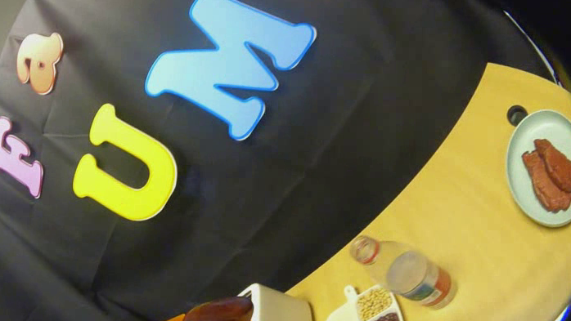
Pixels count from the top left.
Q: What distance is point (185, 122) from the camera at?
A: About 58.6 cm from the camera.
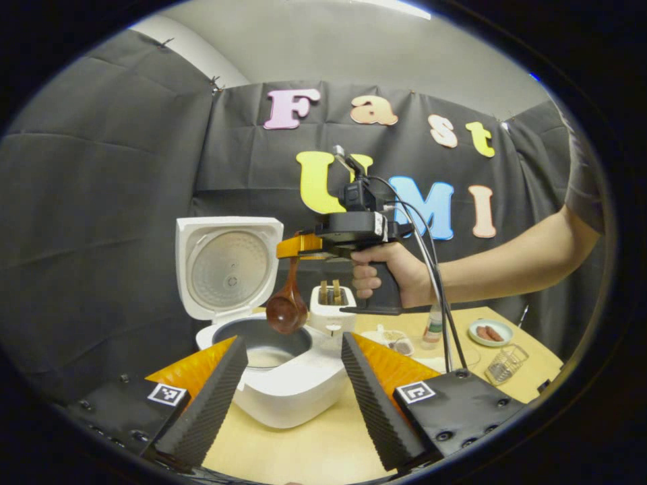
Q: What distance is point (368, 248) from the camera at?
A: About 27.8 cm from the camera.
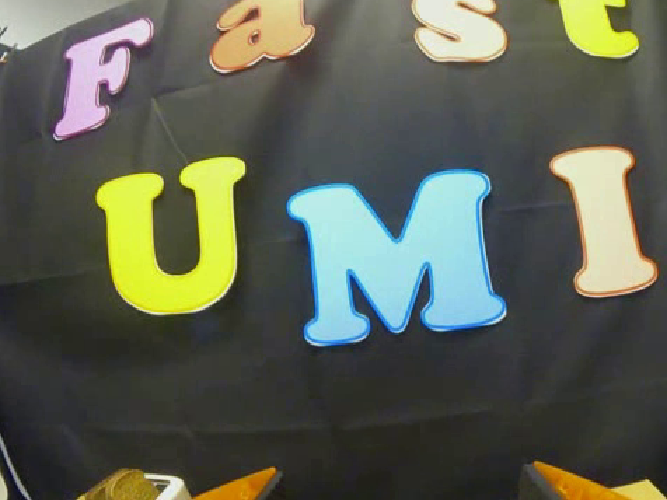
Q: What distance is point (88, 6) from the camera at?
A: About 93.6 cm from the camera.
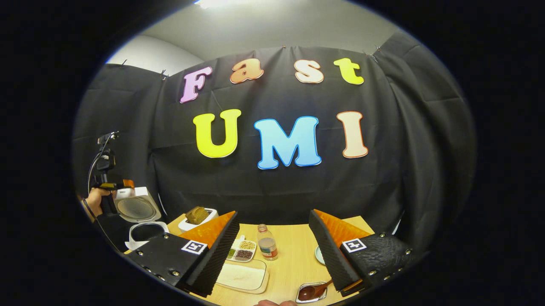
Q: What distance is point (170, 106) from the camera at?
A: About 76.5 cm from the camera.
